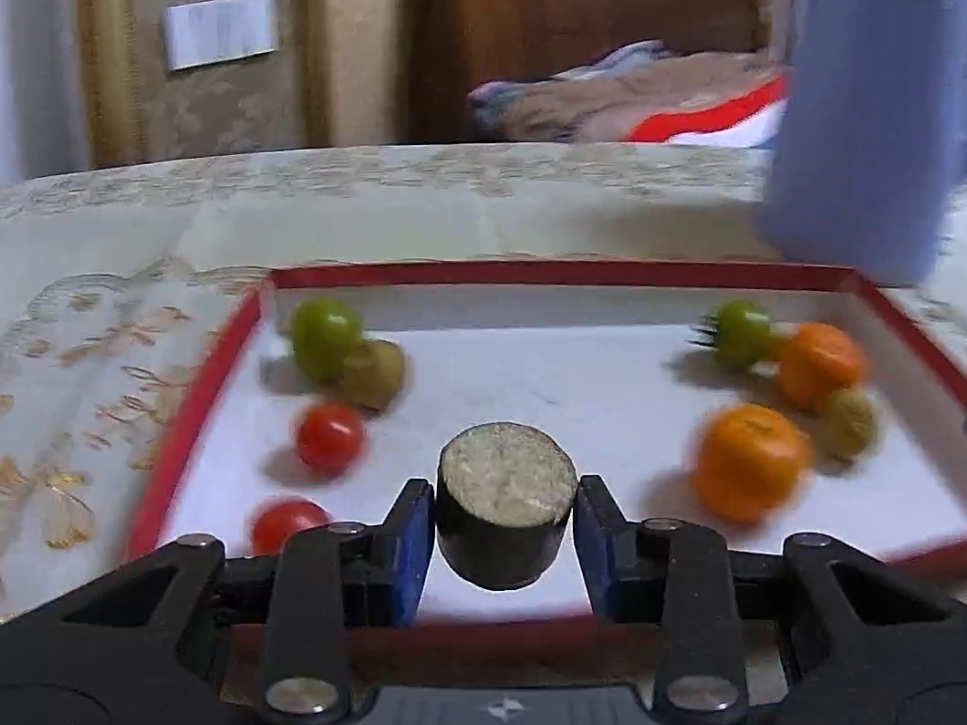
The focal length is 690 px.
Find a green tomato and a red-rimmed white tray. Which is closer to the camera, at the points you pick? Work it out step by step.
Green tomato: at (325, 330), depth ≈ 27.5 cm
Red-rimmed white tray: at (578, 351), depth ≈ 31.9 cm
Depths: 27.5 < 31.9
Closer: green tomato
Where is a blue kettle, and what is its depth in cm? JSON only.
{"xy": [902, 58], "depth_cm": 35.3}
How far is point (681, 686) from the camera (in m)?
0.062
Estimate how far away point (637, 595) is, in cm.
9.8
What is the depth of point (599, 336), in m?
0.330
